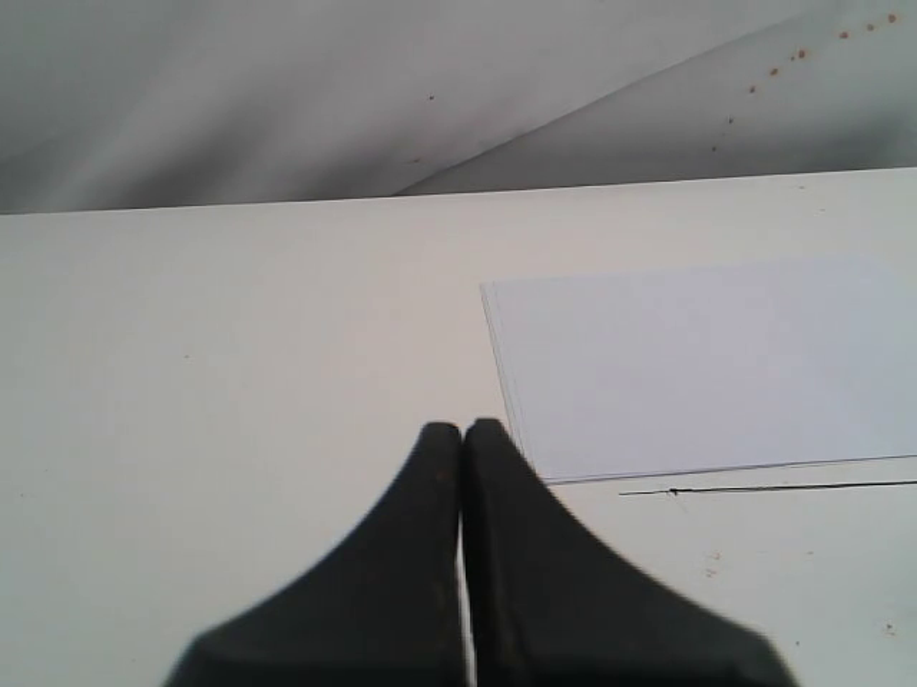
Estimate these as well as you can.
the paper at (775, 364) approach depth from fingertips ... 307 mm
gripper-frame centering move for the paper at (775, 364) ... 200 mm right, then 116 mm down
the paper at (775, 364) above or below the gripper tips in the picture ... above
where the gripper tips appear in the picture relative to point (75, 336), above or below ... below
